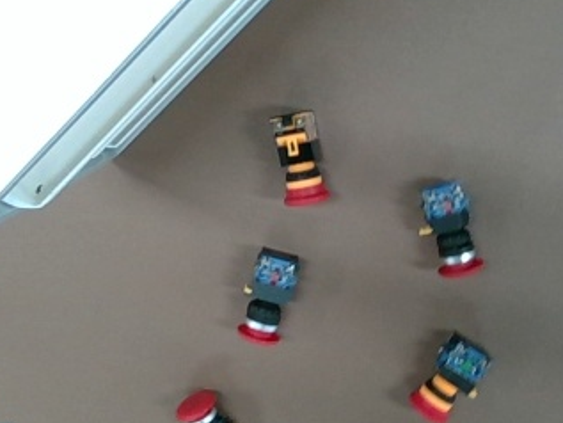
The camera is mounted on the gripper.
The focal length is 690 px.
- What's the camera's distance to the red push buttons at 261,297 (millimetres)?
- 584 millimetres.
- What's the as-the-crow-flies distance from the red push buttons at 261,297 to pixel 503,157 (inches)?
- 9.2 inches.
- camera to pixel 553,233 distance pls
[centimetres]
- 59.3 centimetres.
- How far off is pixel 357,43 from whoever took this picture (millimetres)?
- 563 millimetres.
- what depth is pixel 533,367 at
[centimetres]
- 61.9 centimetres.
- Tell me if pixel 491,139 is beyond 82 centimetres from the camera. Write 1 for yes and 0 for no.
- 0
